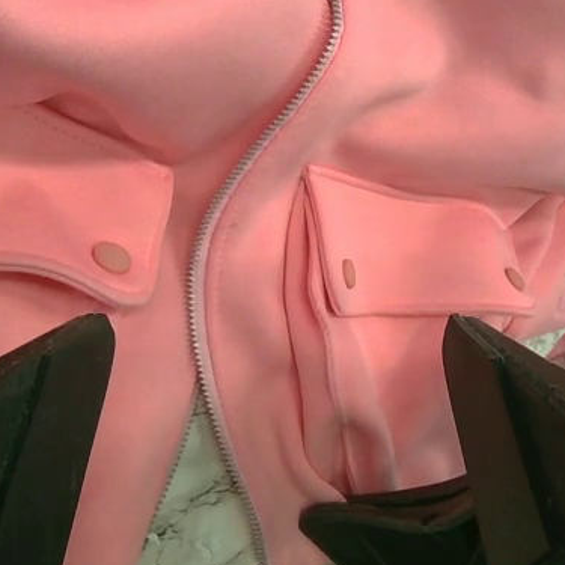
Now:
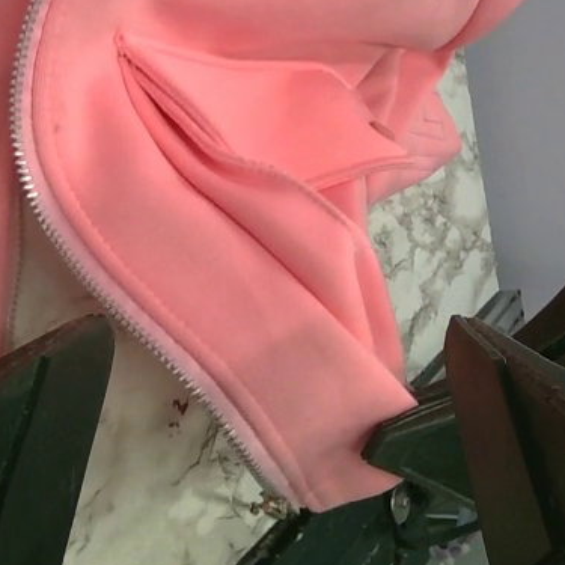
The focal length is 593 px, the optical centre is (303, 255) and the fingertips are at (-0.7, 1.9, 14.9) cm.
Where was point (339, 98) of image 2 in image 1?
[486, 235]
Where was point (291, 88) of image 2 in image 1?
[443, 221]
